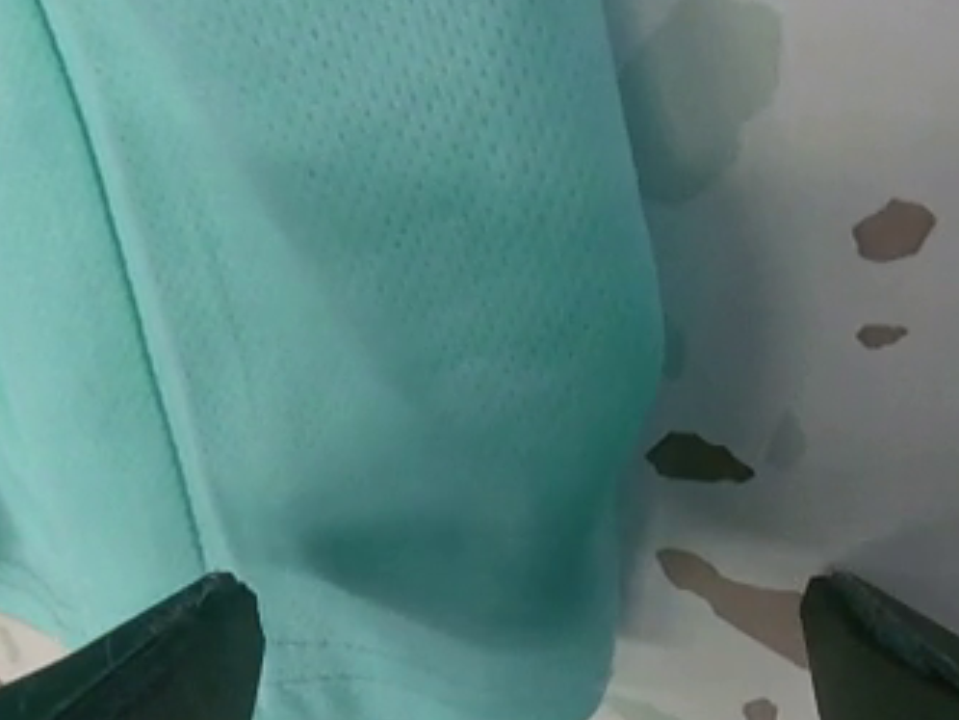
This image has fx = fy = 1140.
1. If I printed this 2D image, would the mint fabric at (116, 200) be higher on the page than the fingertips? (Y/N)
Y.
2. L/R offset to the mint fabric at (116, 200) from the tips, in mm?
Left 49 mm.
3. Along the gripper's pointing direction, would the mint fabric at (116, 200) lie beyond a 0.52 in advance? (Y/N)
Y.
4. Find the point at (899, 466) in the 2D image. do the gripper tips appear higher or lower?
Lower.
